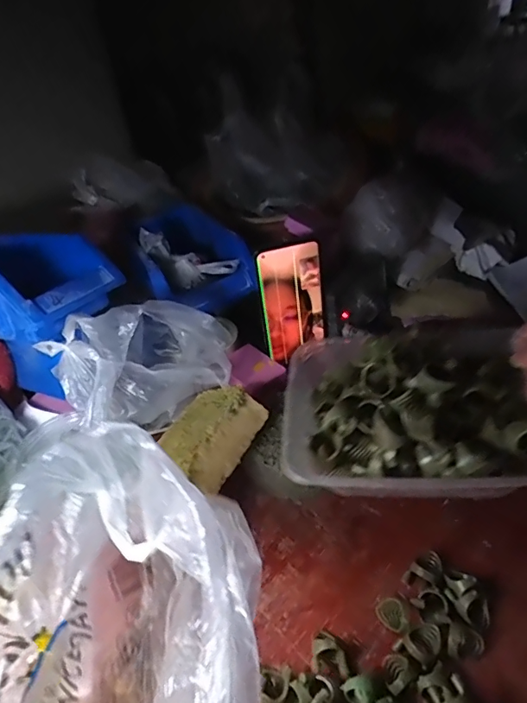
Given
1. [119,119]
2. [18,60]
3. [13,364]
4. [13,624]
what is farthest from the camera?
[119,119]

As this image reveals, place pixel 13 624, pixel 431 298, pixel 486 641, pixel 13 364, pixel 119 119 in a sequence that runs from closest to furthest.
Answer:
1. pixel 13 624
2. pixel 486 641
3. pixel 13 364
4. pixel 431 298
5. pixel 119 119

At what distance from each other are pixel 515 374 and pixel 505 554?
0.18 meters

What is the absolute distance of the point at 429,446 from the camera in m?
0.30

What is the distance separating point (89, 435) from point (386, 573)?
10.47 inches

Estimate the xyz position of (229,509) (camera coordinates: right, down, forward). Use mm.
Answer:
(-24, 113, 350)

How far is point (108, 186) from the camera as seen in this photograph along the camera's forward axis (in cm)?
71.7

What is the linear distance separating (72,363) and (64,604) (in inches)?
8.77

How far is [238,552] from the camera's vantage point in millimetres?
335

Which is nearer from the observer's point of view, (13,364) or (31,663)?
(31,663)

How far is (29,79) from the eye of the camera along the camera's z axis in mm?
1155

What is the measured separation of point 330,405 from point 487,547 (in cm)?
19.8

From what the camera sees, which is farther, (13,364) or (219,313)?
(219,313)

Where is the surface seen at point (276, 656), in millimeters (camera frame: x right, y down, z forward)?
(10, 225, 360)

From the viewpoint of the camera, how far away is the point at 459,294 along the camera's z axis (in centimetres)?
68.8

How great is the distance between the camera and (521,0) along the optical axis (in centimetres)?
116.6

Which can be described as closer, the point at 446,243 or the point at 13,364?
the point at 13,364

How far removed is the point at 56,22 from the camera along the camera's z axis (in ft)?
3.66

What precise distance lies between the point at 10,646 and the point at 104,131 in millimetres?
1282

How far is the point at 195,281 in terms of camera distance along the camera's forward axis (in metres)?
0.60

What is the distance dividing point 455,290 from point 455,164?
19.1 cm

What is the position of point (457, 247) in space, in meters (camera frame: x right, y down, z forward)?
(0.269, -0.144, 0.678)

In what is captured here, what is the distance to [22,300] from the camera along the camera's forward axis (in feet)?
1.44
